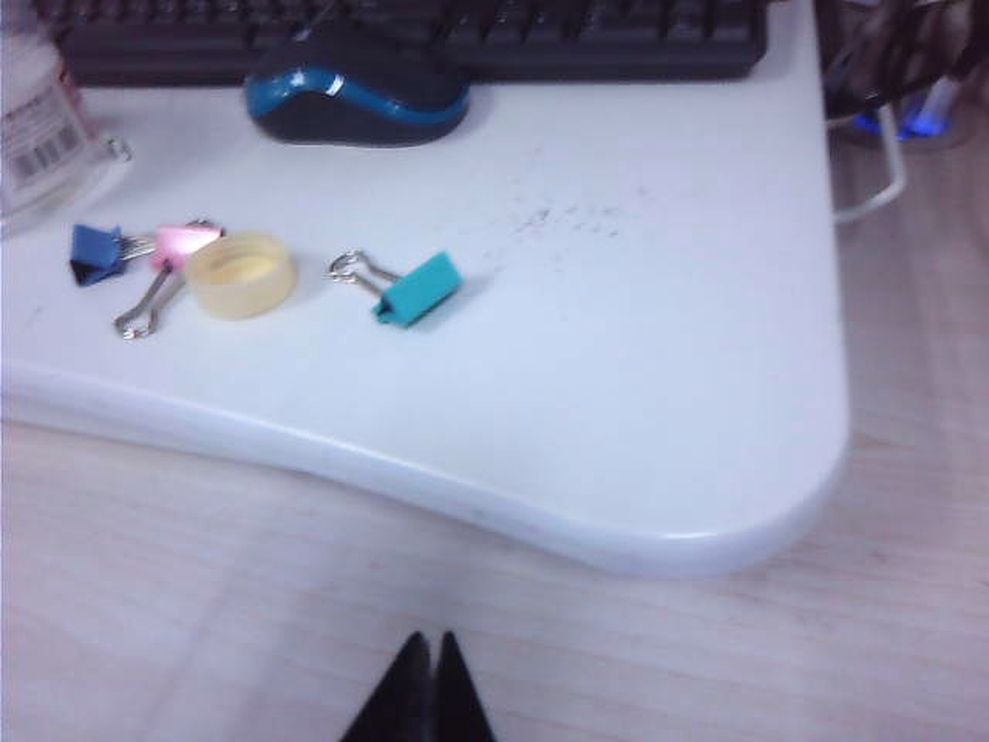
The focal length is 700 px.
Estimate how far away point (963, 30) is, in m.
0.38
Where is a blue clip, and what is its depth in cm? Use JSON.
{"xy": [101, 254], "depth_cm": 24.9}
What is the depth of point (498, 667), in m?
0.20
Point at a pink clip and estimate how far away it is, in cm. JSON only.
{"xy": [176, 240], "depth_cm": 24.7}
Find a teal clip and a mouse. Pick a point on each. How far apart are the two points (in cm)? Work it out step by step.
Teal clip: pixel (413, 292), depth ≈ 21.0 cm
Mouse: pixel (334, 85), depth ≈ 28.5 cm
Offset in the image plane ≈ 10.1 cm
Depth offset = 28.5 − 21.0 = 7.5 cm
Distance = √(offset in the image plane² + depth offset²) = √(10.1² + 7.5²) = 12.6 cm
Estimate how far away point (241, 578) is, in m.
0.23
